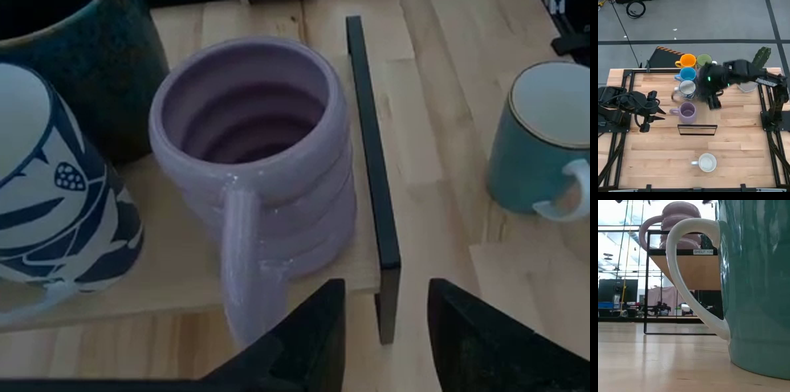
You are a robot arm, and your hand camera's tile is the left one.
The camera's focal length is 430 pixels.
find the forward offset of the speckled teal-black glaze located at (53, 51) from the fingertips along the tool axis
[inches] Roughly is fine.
5

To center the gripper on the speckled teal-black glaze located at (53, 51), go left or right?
left

